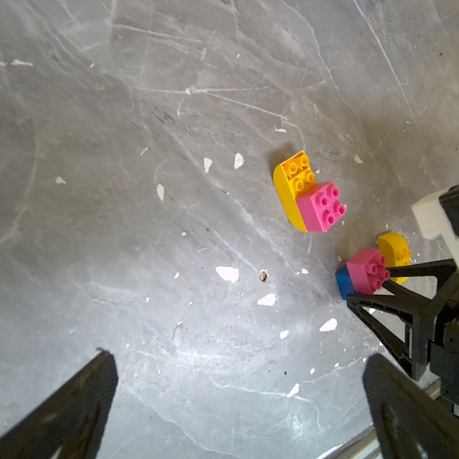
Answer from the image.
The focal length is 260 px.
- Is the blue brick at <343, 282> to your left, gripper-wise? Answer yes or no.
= No.
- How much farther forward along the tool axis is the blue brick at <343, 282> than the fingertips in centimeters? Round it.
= 16
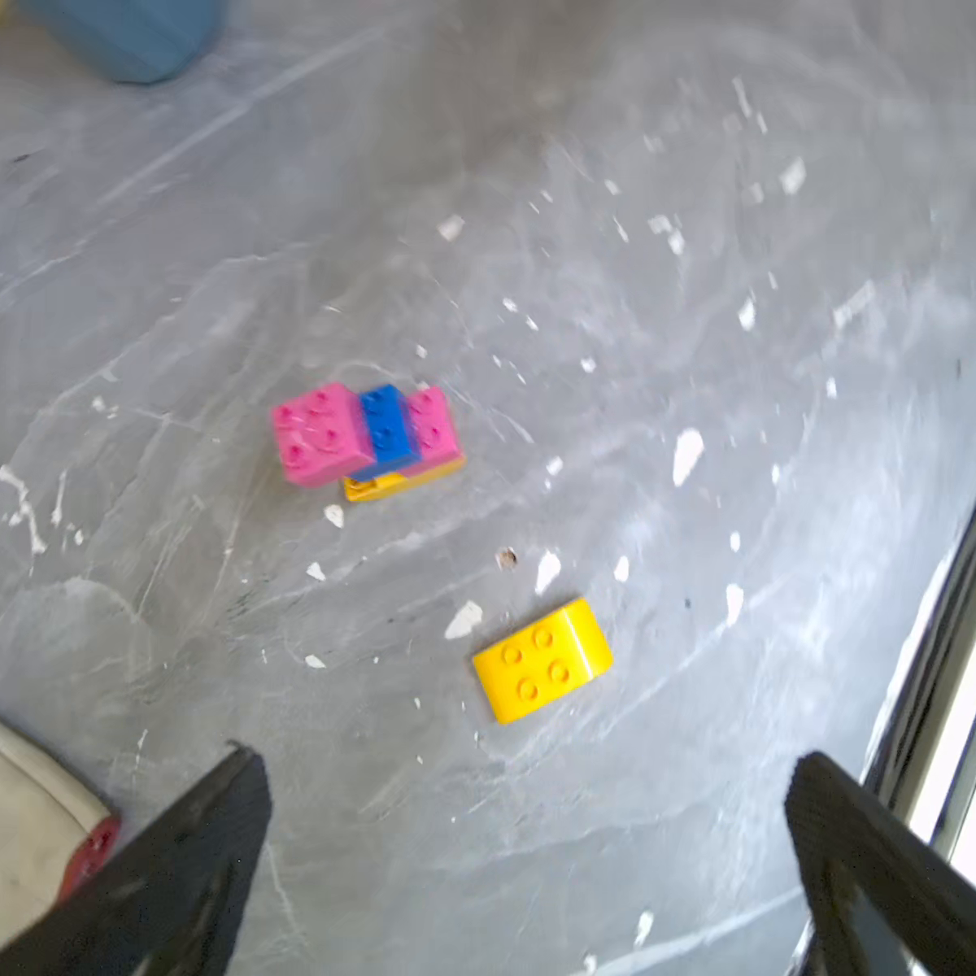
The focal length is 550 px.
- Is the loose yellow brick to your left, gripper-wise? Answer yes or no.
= No.
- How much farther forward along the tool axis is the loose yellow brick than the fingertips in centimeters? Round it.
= 13
